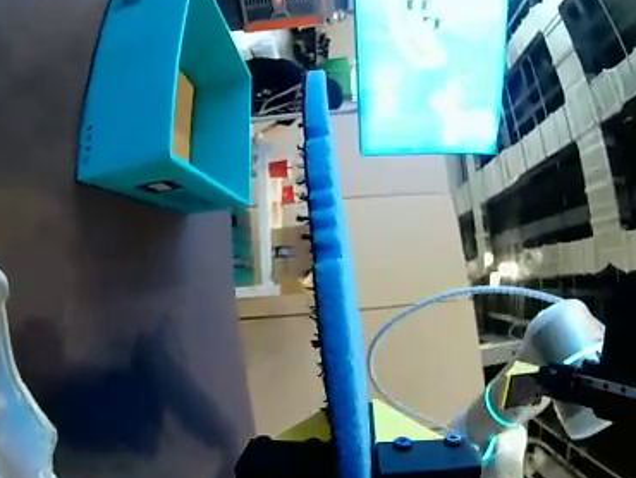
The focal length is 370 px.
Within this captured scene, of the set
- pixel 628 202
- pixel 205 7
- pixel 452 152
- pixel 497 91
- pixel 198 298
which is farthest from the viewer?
pixel 628 202

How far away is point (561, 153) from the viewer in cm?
485.9

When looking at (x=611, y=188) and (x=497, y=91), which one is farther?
(x=611, y=188)

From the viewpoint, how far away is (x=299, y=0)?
263.3 centimetres

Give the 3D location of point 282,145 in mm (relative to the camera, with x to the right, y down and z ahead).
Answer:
(-223, -574, 2179)

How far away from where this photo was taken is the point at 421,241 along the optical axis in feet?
7.87

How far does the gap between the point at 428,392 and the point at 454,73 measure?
180.7cm

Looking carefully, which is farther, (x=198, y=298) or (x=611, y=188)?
(x=611, y=188)

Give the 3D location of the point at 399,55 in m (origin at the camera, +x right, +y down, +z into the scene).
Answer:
(0.313, -0.756, 1.330)

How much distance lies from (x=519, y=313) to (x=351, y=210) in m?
5.60

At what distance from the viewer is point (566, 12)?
398.5 centimetres

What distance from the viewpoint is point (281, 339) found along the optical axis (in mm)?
2224

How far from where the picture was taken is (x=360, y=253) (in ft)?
7.91

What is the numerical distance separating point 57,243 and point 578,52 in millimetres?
6313

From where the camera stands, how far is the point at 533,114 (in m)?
5.45

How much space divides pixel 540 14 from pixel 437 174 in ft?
16.06

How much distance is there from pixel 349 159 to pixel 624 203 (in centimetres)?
421.5

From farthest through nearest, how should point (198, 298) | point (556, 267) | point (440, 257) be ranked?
1. point (556, 267)
2. point (440, 257)
3. point (198, 298)

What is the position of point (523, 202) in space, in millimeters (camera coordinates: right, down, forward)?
(3880, -763, 6120)

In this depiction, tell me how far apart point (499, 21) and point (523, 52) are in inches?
222.86

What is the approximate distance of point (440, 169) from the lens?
8.484ft

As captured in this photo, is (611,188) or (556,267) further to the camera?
(556,267)

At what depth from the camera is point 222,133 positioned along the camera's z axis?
734 mm
